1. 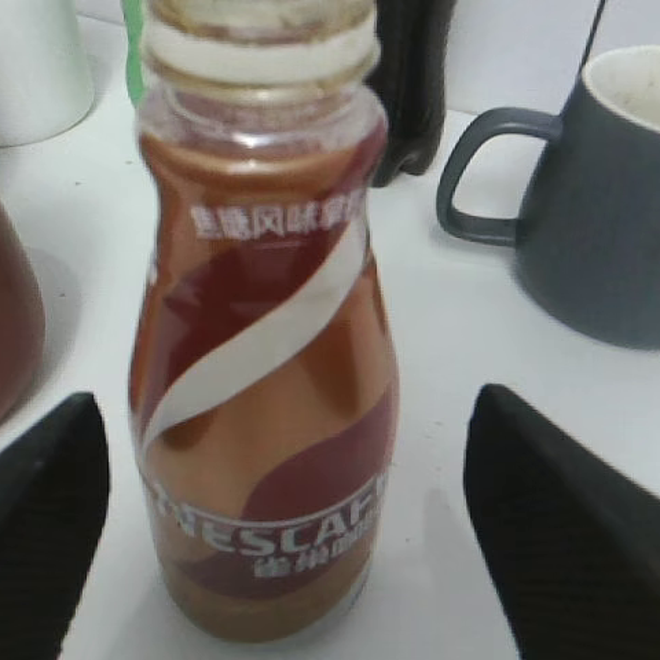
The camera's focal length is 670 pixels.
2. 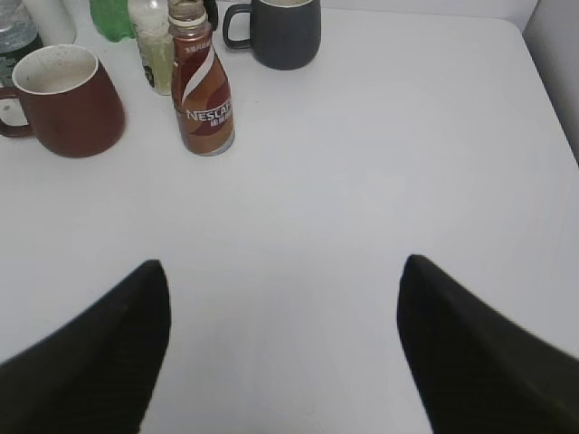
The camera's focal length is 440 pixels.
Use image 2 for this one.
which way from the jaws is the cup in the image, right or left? left
